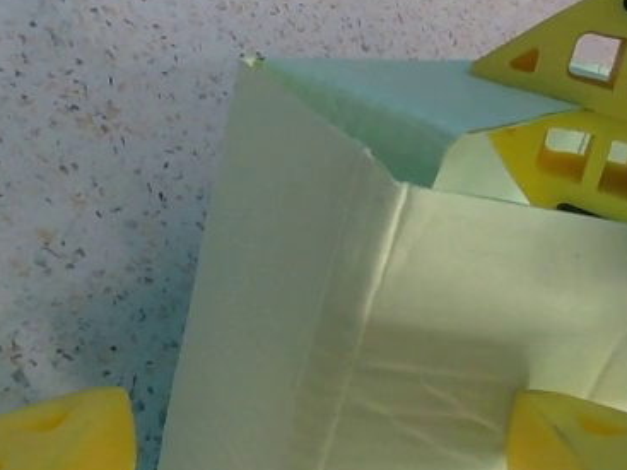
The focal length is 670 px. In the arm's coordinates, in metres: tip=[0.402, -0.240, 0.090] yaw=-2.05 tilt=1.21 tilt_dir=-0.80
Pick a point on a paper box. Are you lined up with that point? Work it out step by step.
Paper box: pixel (381, 293)
Where the gripper would land if lowered vertically: (319, 424)
Error right in the picture ≈ -0.004 m
Error up in the picture ≈ 0.012 m
Picture right, in the arm's axes = (cos(yaw), sin(yaw)) = (cos(-2.05), sin(-2.05)) = (-0.461, -0.887)
Picture up, in the arm's axes = (-sin(yaw), cos(yaw)) = (0.887, -0.461)
Move = error right × picture right + error up × picture up = -0.004 × (-0.461, -0.887) + 0.012 × (0.887, -0.461) = (0.012, -0.002) m
New position = tip + move = (0.402, -0.240) + (0.012, -0.002) = (0.414, -0.242) m
Distance to move = √(0.012² + (-0.002)²) = 0.012 m
Lined up (within 0.02 m)? 0.012 < 0.02, so yes
